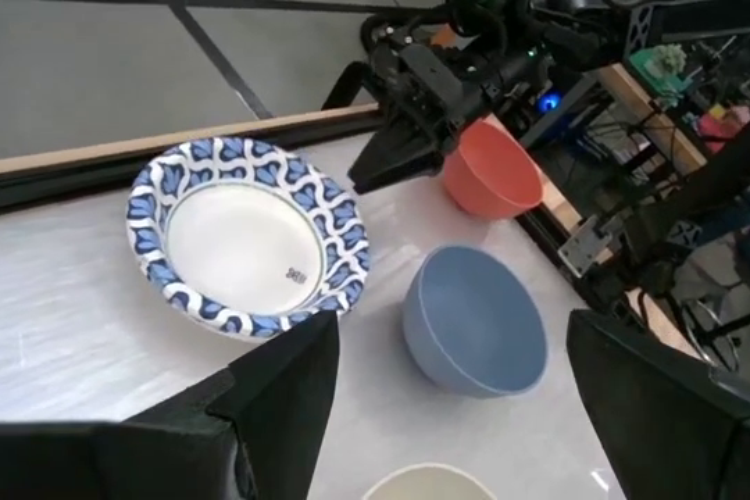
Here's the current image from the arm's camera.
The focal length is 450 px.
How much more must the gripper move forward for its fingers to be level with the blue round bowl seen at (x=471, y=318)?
33.8 cm forward.
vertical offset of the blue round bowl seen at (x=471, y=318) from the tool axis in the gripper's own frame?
The up/down offset of the blue round bowl seen at (x=471, y=318) from the tool axis, in the tool frame, is 17.6 cm down.
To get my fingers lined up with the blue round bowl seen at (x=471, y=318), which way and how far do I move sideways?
Roughly 5.2 cm to the right for the blue round bowl seen at (x=471, y=318).
